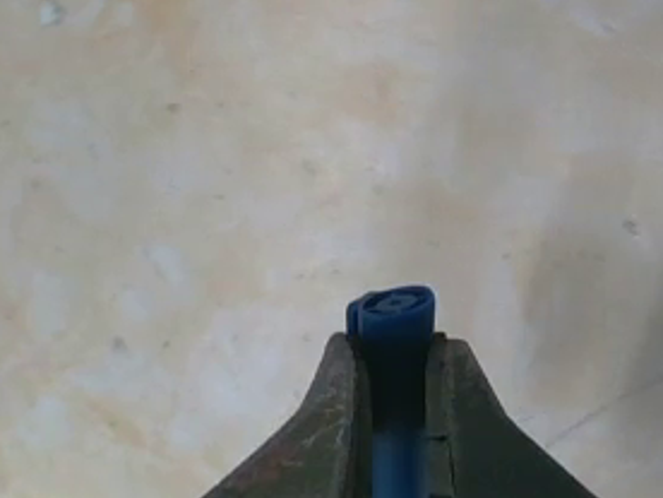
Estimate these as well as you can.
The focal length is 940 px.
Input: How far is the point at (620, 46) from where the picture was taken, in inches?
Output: About 7.2 in.
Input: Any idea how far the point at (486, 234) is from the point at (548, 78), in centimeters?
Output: About 3.6 cm apart.
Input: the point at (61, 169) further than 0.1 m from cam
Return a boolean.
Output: True
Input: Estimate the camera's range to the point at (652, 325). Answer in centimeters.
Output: 18.4 cm from the camera.
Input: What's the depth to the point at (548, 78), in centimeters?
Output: 19.0 cm.
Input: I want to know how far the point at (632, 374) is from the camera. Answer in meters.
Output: Roughly 0.187 m.
